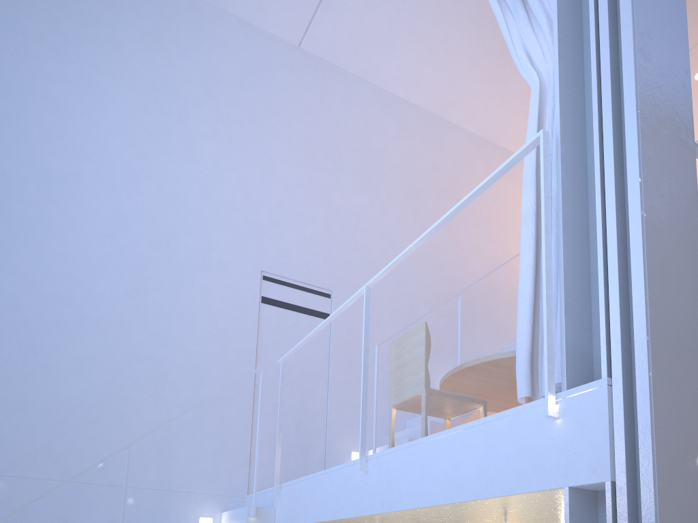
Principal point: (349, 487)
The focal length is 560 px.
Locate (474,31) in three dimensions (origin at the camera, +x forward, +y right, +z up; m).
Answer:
(2.77, 0.62, 2.25)

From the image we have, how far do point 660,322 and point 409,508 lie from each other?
659 mm

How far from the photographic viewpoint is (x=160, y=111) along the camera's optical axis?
2.50 meters

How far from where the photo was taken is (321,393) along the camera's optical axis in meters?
2.72

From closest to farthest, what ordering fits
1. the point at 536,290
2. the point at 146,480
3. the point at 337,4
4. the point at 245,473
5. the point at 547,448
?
the point at 547,448
the point at 536,290
the point at 146,480
the point at 245,473
the point at 337,4

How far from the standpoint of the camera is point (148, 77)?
8.16 feet

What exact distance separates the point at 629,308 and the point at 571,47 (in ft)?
1.91

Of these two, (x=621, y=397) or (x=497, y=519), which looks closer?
(x=621, y=397)

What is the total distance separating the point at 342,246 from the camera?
2.87 meters

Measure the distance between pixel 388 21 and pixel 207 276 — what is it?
5.19 ft

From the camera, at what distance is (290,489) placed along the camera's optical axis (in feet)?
6.64

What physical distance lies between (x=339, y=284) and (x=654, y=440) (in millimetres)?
2297

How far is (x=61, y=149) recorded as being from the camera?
7.48 feet

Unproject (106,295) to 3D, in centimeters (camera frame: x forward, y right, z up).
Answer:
(230, -99, 78)

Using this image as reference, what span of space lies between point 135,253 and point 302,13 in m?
1.50

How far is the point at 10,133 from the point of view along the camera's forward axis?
86.6 inches

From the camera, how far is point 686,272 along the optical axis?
2.91 feet

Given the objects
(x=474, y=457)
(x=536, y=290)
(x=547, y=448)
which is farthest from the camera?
(x=536, y=290)

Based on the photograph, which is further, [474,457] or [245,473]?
[245,473]

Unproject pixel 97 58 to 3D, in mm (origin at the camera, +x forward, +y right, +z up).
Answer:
(2390, -1073, 1825)

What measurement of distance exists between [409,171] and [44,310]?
2.09 meters

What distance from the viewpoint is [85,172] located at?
7.59ft

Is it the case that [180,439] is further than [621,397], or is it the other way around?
[180,439]
